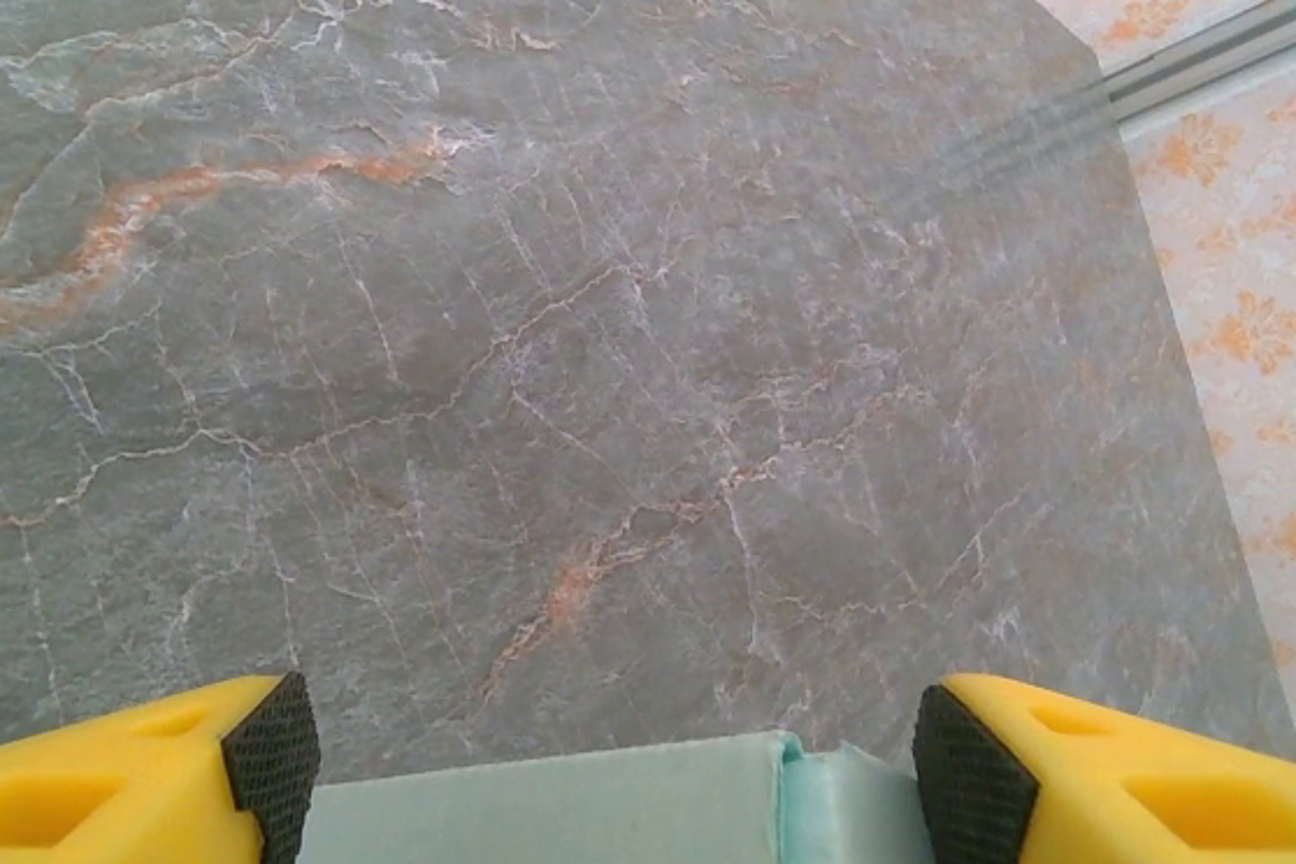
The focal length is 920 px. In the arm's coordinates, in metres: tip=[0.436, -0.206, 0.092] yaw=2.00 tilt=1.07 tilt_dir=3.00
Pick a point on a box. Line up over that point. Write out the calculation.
Box: at (565, 846)
Where the gripper would land: (590, 721)
Offset right in the picture ~ -0.002 m
Offset up in the picture ~ -0.011 m
Picture right, in the arm's axes = (cos(yaw), sin(yaw)) = (cos(2.00), sin(2.00)) = (-0.416, 0.909)
Picture up, in the arm's axes = (-sin(yaw), cos(yaw)) = (-0.909, -0.416)
Move = offset right * picture right + offset up * picture up = -0.002 * (-0.416, 0.909) + (-0.011) * (-0.909, -0.416) = (0.011, 0.003) m
Target = tip + move = (0.436, -0.206) + (0.011, 0.003) = (0.447, -0.203) m
Length of the move = sqrt(0.011**2 + 0.003**2) = 0.011 m
Already lined up (within 0.02 m)? 0.011 < 0.02, so yes
